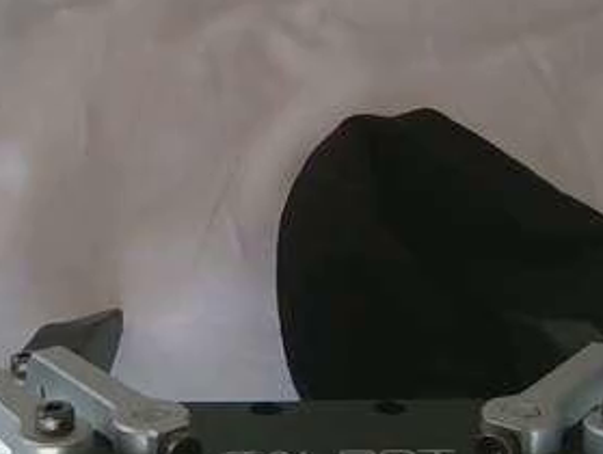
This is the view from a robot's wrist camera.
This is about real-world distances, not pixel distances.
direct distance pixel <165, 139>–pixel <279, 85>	2.3 inches.
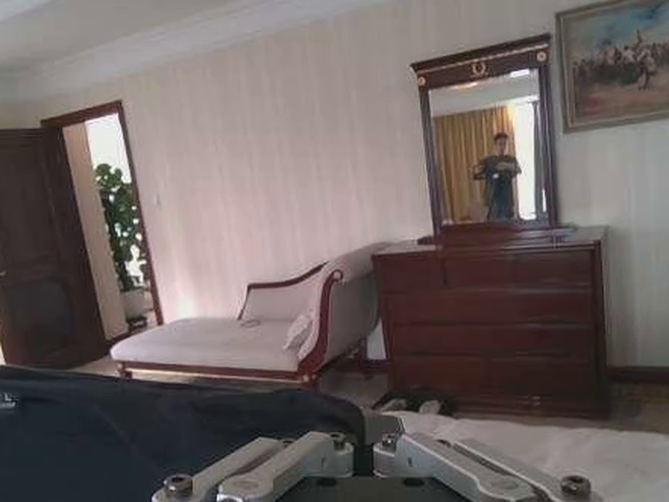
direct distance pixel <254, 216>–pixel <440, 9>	70.0 inches.
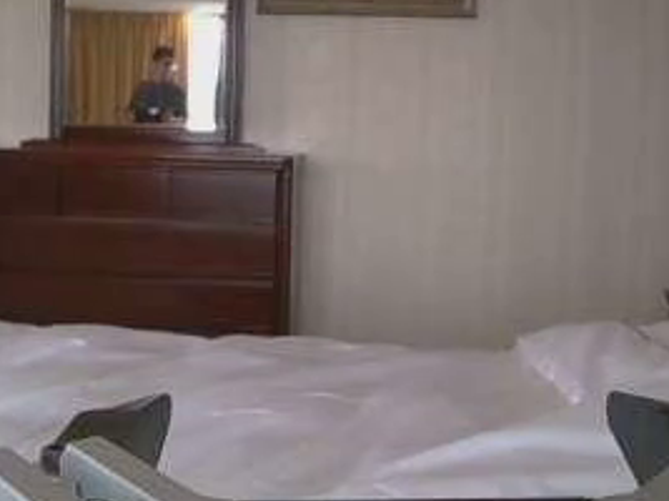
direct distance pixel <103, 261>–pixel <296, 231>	30.1 inches.
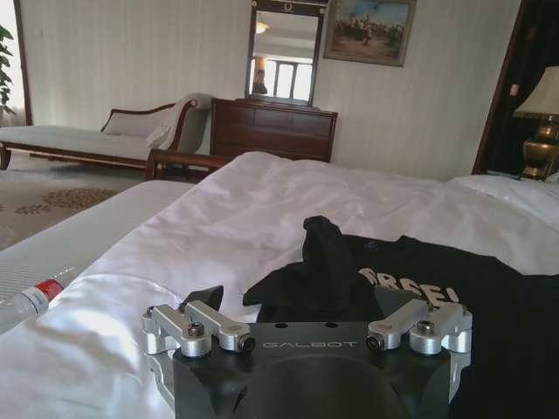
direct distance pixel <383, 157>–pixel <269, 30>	68.2 inches.
